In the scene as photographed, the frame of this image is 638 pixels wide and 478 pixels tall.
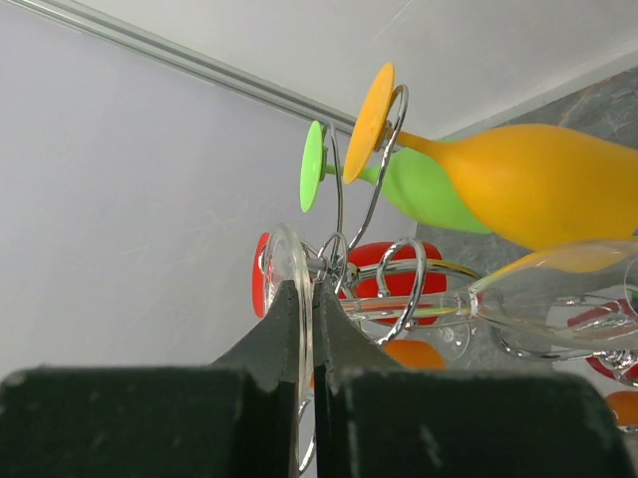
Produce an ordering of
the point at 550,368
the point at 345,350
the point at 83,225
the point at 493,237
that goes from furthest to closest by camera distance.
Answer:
the point at 83,225, the point at 493,237, the point at 550,368, the point at 345,350

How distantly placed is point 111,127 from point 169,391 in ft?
2.473

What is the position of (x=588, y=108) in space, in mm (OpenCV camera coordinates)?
(329, -160, 527)

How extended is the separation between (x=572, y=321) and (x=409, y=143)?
0.138 meters

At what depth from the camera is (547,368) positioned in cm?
47.1

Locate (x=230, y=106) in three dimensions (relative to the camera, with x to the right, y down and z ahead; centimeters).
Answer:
(-15.7, -23.6, 76.3)

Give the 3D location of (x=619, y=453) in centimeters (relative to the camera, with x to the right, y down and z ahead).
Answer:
(2.2, 1.5, 3.1)

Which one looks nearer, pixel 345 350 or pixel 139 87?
pixel 345 350

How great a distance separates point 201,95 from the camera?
0.745 m

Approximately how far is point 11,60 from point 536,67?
0.761 meters

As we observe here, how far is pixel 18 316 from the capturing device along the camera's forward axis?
618 mm

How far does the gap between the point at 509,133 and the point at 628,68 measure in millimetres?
359

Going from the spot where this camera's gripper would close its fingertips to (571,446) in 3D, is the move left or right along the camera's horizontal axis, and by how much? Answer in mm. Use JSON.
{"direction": "right", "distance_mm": 22}

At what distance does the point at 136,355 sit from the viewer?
674 millimetres

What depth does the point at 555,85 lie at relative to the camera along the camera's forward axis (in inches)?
23.09

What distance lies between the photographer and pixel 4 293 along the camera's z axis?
0.614 m

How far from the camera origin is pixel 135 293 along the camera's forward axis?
2.234ft

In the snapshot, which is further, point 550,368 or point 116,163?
point 116,163

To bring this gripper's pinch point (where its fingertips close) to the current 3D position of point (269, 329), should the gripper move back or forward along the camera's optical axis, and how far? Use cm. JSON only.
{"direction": "back", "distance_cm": 5.1}

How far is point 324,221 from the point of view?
811 mm

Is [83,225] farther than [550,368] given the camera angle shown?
Yes

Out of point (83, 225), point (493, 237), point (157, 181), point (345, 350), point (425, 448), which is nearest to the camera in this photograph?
point (425, 448)

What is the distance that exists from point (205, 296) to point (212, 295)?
0.012m

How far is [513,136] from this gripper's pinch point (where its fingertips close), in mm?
181

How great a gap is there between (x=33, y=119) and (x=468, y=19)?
63.4cm

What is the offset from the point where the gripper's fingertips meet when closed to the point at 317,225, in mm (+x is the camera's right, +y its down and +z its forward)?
(1, -42, 656)

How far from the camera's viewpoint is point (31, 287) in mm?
628
